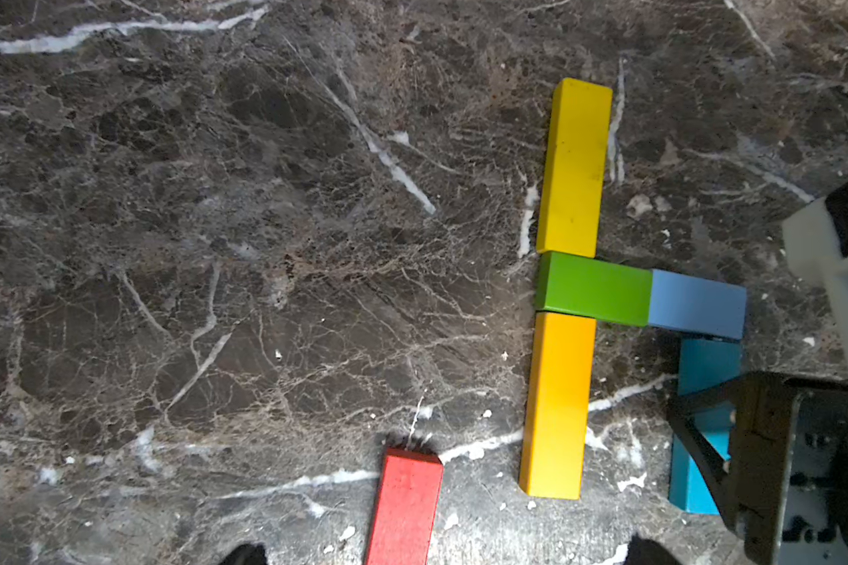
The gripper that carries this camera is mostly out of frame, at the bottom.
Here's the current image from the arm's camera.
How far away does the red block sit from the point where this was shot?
0.22 m.
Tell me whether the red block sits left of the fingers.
Yes.
